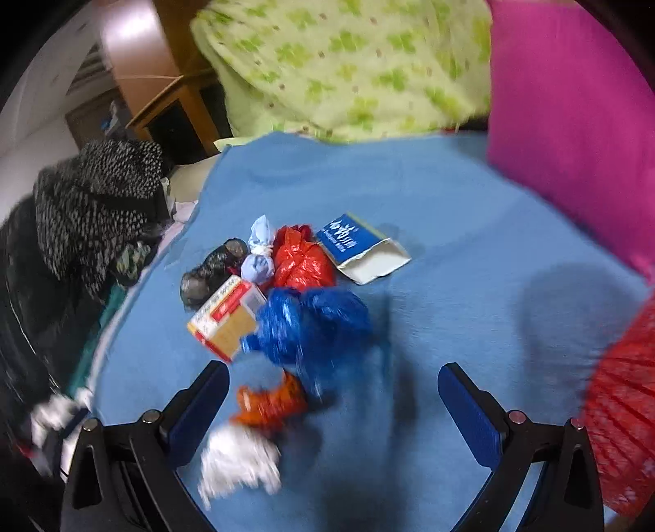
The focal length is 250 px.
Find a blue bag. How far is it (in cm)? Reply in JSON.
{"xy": [315, 323], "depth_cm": 18.6}
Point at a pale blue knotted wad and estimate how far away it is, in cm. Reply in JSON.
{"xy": [258, 262], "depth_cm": 24.7}
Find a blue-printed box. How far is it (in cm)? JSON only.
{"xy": [360, 250], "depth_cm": 22.7}
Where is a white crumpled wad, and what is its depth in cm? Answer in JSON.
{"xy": [238, 460], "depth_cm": 14.2}
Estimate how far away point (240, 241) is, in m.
0.339
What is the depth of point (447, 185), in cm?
33.0
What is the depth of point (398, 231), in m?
0.293
